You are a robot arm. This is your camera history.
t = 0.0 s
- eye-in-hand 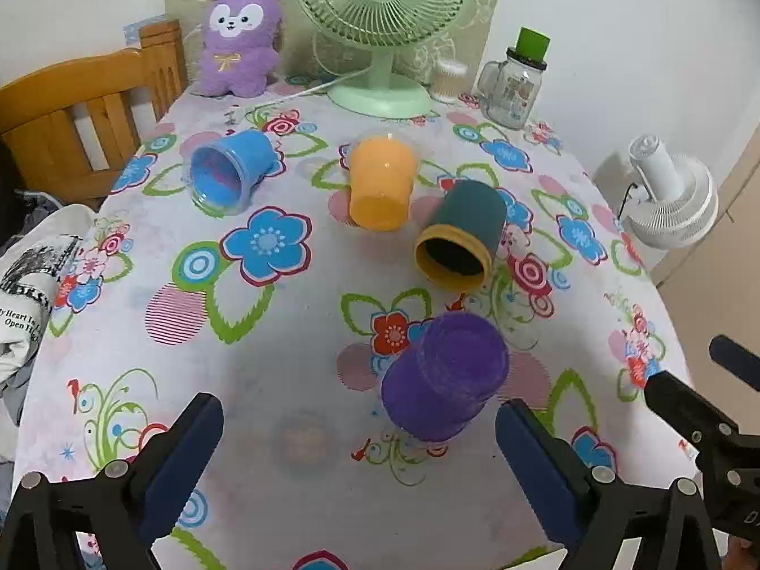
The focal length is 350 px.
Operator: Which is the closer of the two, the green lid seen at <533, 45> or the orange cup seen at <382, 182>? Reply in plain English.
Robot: Closer: the orange cup
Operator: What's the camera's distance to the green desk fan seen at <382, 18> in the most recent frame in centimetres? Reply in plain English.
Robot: Close to 31.9 centimeters.
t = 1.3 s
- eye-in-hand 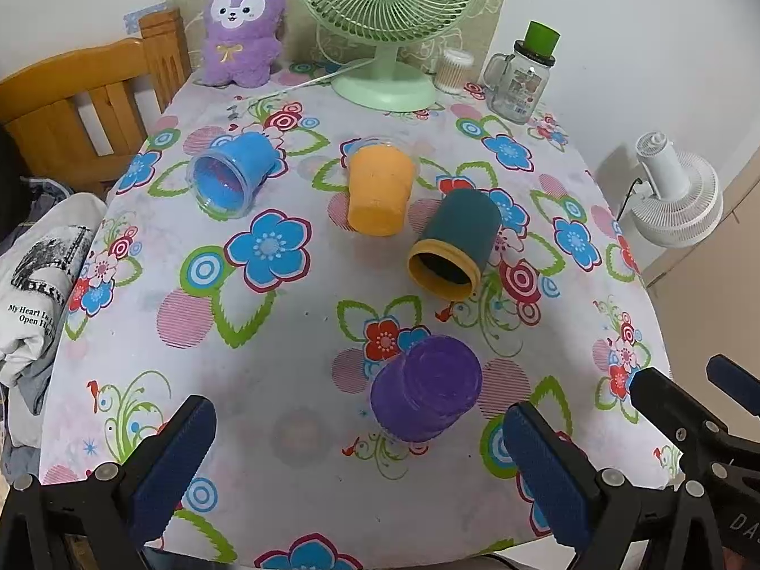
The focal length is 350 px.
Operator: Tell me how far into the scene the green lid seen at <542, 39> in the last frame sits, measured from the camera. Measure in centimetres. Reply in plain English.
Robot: Somewhere near 36.7 centimeters.
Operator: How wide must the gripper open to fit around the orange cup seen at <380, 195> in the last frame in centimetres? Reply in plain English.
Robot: That'd be about 6.2 centimeters.
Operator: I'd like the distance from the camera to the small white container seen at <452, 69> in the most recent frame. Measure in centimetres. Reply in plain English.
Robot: The camera is 48.5 centimeters from the small white container seen at <452, 69> in the most recent frame.
